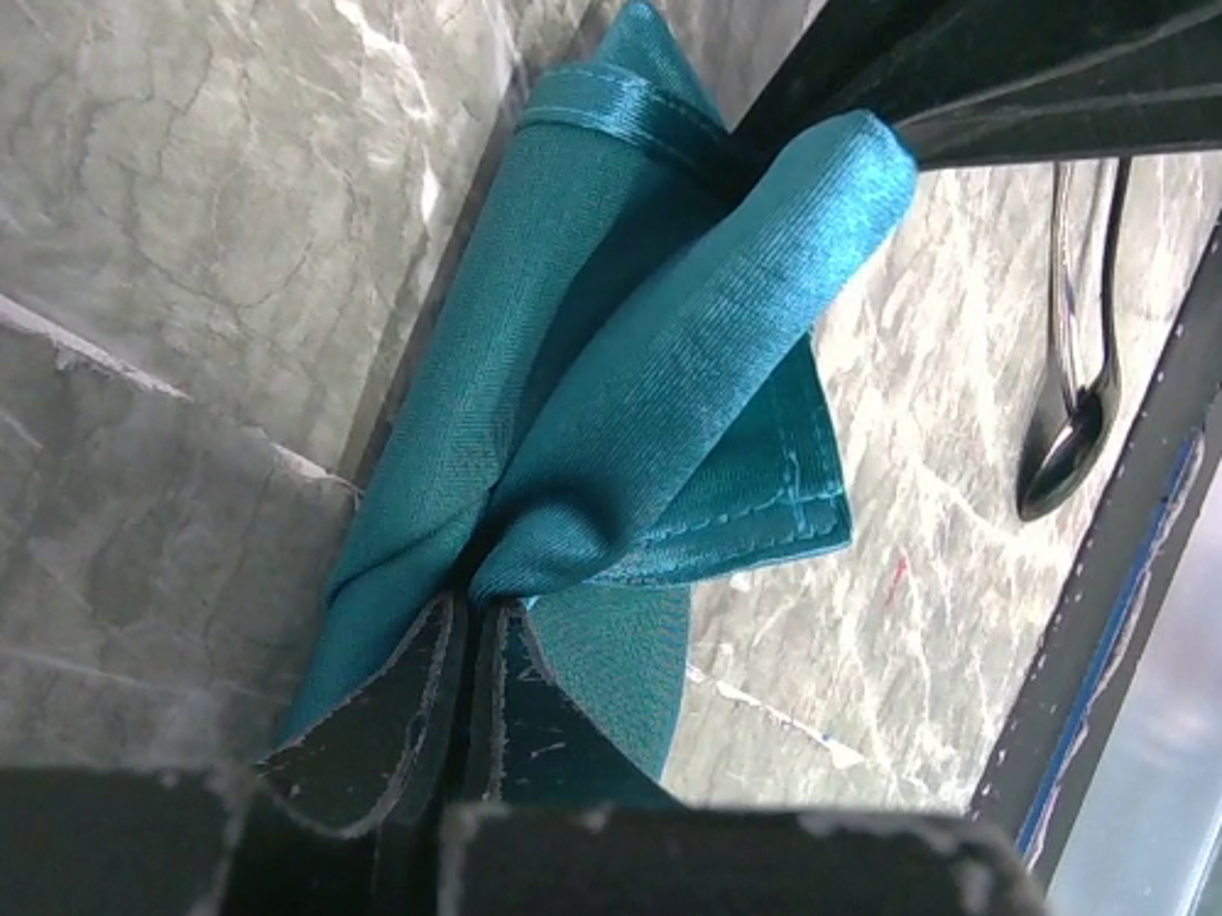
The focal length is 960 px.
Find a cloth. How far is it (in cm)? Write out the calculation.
Position in the image: (613, 439)
Edge pixels: (427, 354), (849, 527)
Apparent size = √((849 − 427)² + (527 − 354)²) = 456 px
Real size ≈ 6.2 cm
Distance from the camera = focal length × real size ÷ apparent size = 960 × 6.2 ÷ 456 = 13.1 cm
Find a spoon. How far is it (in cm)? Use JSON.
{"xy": [1066, 439], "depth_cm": 30.1}
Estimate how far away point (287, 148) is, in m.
0.120
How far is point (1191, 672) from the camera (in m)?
0.521
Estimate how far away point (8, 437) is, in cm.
10.7
